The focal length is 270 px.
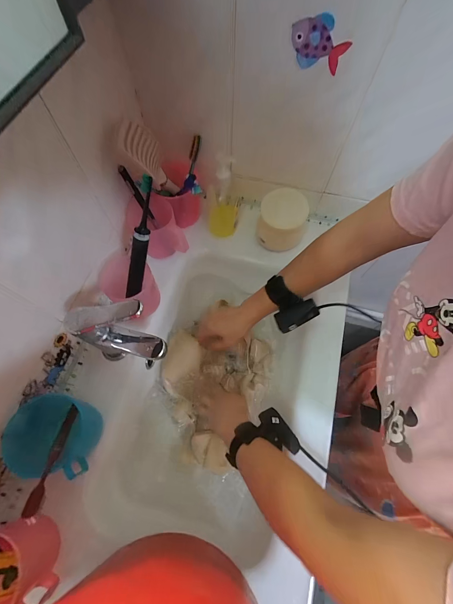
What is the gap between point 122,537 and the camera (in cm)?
42.2

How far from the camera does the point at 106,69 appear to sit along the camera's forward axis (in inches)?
17.97

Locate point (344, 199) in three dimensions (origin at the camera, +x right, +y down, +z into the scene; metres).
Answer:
(0.244, -0.213, 0.565)

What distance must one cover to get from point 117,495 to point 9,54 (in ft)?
2.699

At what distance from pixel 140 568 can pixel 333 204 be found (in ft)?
2.114

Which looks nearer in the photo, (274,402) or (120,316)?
(120,316)

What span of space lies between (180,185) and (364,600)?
69.5 cm

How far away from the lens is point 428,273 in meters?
0.248

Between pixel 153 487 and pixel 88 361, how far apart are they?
25.9 cm

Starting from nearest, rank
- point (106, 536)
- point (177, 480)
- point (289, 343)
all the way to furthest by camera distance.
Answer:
point (106, 536)
point (177, 480)
point (289, 343)

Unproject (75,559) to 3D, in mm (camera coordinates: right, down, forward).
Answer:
(-220, 376, 396)

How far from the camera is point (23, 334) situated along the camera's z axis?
0.374 m

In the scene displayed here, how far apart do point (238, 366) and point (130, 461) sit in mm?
263

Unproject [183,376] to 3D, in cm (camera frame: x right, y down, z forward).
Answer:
(-8.8, 15.2, 55.6)

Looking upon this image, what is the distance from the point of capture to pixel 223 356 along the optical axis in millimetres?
575

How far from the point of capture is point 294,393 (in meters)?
0.540

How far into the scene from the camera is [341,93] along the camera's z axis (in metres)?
0.421

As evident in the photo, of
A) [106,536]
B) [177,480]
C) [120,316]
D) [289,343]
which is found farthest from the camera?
[289,343]

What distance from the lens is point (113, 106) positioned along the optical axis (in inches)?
20.09

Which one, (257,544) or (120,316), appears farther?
(257,544)

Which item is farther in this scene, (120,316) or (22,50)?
(22,50)

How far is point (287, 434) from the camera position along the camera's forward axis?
0.397m

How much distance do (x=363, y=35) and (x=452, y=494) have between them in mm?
508
